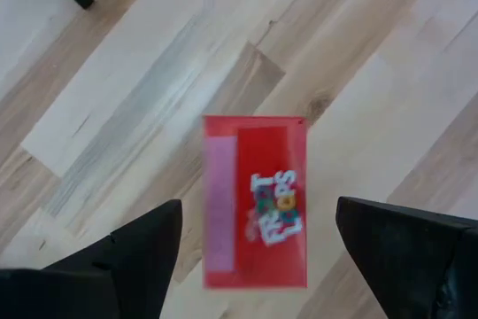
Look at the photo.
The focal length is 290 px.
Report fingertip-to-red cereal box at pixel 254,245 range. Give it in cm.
1.6 centimetres

